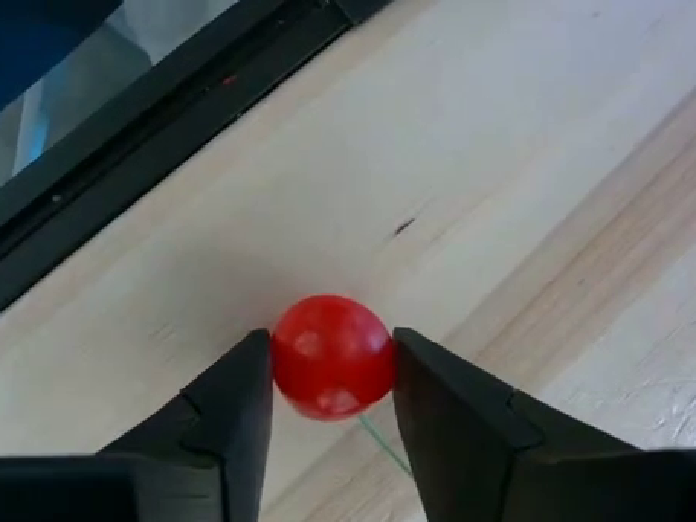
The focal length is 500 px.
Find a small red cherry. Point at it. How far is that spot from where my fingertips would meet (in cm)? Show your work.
Where the fingertips would meet: pixel (340, 358), depth ≈ 10.9 cm
Small red cherry: pixel (331, 356), depth ≈ 9.2 cm
Ahead = object depth - fingertip depth = 9.2 - 10.9 = -1.7 cm
Right of the fingertips ≈ -0.3 cm
Down from the fingertips ≈ -0.3 cm
Total distance = √(ahead² + right² + down²) = √((-1.7)² + (-0.3)² + (-0.3)²) = 1.8 cm
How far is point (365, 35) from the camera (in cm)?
11.3
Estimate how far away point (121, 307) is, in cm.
10.7
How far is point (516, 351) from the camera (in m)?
0.120
